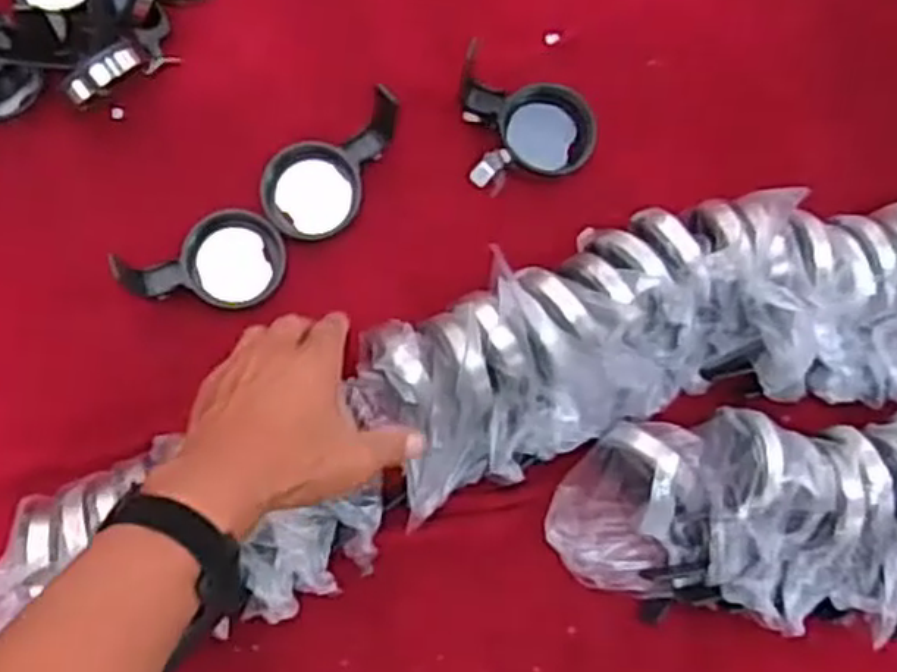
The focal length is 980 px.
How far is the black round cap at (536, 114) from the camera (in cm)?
68.2
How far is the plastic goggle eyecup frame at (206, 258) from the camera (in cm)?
67.9
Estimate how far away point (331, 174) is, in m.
0.645
